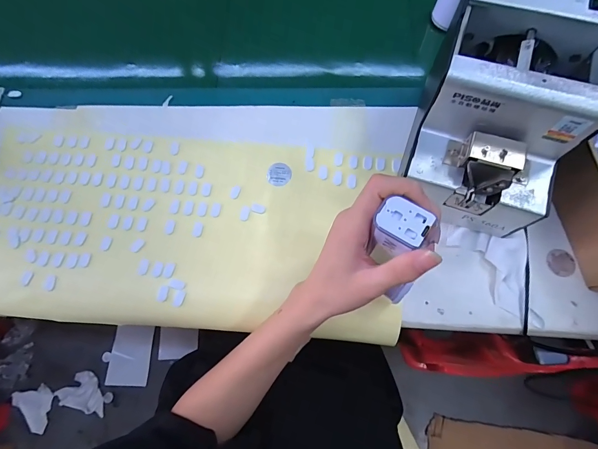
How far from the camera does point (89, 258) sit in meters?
0.373

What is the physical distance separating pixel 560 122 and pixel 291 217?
258mm

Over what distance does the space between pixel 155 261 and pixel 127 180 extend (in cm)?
11.3

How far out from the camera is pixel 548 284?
0.336 meters

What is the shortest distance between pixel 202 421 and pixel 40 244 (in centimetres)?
27.6

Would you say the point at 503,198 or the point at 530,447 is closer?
the point at 503,198

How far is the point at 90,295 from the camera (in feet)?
1.179

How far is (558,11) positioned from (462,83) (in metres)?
0.105

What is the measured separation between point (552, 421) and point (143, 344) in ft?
4.237

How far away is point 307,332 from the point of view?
28.8 centimetres

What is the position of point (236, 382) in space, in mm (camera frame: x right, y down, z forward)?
(-60, 152, 309)

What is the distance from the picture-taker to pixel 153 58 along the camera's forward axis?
2.849ft

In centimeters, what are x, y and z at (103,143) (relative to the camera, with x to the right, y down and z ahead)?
(-25.1, -10.4, 41.4)

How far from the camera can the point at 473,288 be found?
1.115 ft

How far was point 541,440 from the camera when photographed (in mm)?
925

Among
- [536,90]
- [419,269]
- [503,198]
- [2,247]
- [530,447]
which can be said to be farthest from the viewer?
[530,447]

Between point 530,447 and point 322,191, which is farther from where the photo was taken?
point 530,447

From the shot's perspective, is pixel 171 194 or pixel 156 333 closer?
pixel 171 194

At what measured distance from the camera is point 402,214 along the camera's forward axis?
21.3cm

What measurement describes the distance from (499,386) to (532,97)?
99.8 centimetres

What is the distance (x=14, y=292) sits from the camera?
366 mm

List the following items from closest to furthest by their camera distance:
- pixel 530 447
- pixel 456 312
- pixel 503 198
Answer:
pixel 503 198 → pixel 456 312 → pixel 530 447

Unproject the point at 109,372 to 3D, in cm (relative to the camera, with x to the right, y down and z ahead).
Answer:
(-62.7, 49.0, 106.5)
